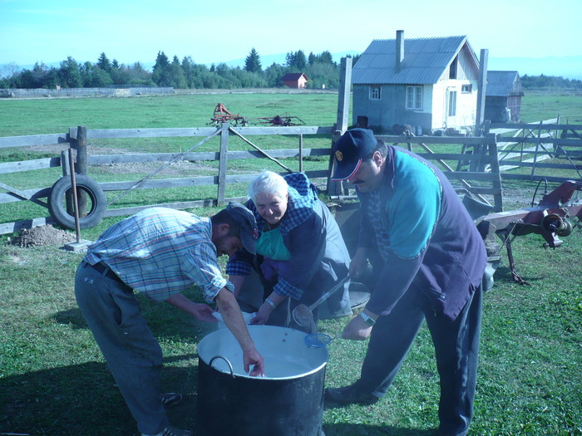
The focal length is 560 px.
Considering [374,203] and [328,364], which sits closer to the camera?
[374,203]

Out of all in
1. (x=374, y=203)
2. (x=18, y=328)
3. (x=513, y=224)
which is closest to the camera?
(x=374, y=203)

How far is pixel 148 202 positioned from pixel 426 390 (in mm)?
7316

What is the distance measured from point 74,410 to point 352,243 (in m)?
3.22

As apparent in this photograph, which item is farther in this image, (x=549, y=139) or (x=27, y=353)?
(x=549, y=139)

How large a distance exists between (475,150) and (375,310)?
38.2ft

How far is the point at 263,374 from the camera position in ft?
9.07

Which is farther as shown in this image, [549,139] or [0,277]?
[549,139]

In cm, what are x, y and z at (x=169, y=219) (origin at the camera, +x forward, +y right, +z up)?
(285, -62, -1)

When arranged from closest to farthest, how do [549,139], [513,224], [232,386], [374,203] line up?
[232,386] < [374,203] < [513,224] < [549,139]

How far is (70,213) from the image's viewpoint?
832 cm

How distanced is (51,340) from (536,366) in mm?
3862

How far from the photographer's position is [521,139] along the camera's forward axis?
1351cm

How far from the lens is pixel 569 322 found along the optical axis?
5012 millimetres

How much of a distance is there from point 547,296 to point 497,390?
6.82 feet

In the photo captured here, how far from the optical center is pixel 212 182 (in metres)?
9.65

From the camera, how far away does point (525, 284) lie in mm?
5980

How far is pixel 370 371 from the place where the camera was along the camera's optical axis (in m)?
3.69

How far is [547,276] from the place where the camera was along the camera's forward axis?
624 cm

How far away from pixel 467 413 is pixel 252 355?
148 cm

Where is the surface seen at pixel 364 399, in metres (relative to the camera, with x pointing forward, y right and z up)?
(3.77, 0.50, -1.22)

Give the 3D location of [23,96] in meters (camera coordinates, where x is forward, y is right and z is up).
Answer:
(53.38, -25.49, 11.58)

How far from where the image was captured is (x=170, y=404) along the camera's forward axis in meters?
3.70
